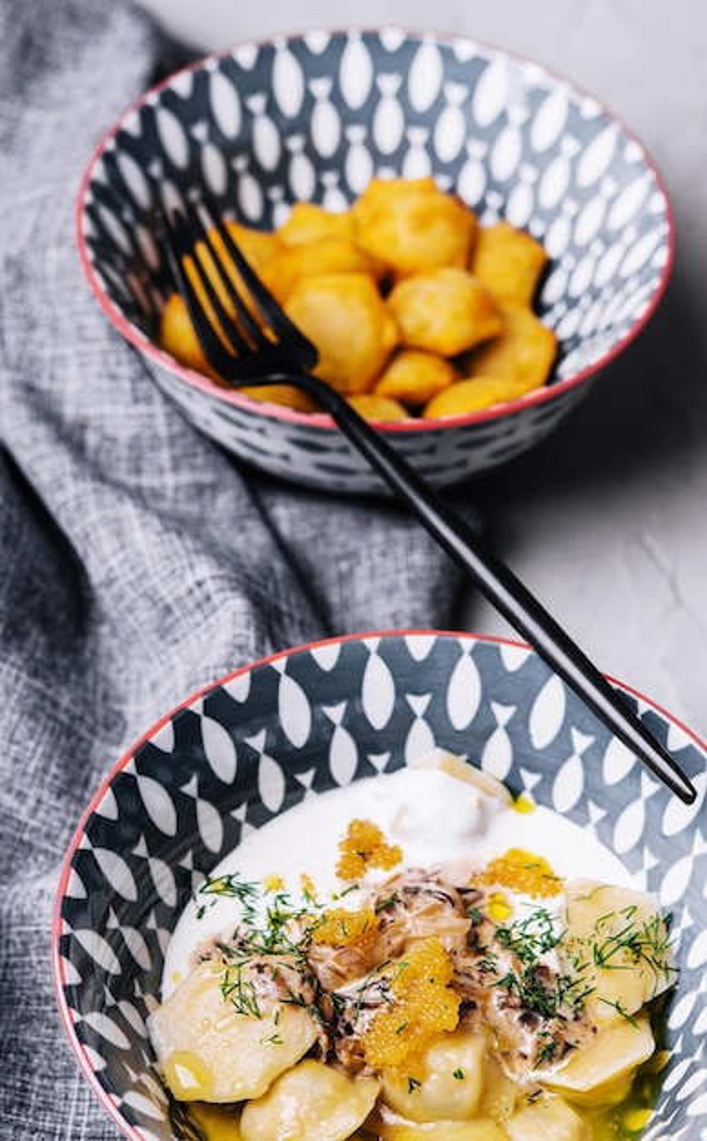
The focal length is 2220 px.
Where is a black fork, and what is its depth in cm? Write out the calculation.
Position in the image: (461, 542)
Endpoints: (161, 219), (691, 799)
Apparent size = √((691 − 161)² + (799 − 219)²) = 786 px
True size ≈ 17.7 cm
Depth = focal length × true size ÷ apparent size = 2220 × 17.7 ÷ 786 = 50.0 cm
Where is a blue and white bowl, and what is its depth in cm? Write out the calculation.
Position in the image: (330, 159)
Endpoints: (84, 192), (669, 236)
Apparent size = √((669 − 84)² + (236 − 192)²) = 587 px
True size ≈ 15.5 cm
Depth = focal length × true size ÷ apparent size = 2220 × 15.5 ÷ 587 = 58.6 cm
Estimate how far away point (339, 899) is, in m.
0.451
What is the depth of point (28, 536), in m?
0.546
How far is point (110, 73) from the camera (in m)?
0.631
